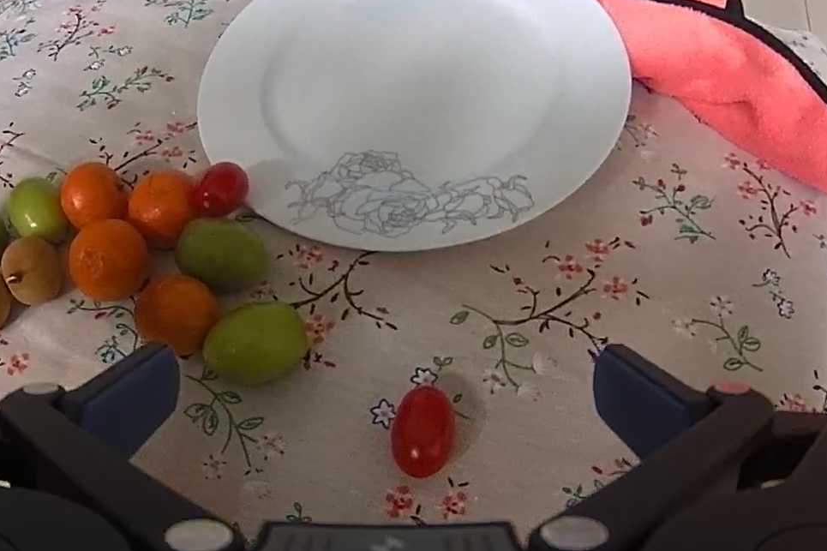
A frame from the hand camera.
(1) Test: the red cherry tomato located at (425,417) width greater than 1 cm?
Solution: yes
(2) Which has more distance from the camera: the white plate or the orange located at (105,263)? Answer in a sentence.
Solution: Comparing the white plate and the orange located at (105,263), the more distant object is the white plate.
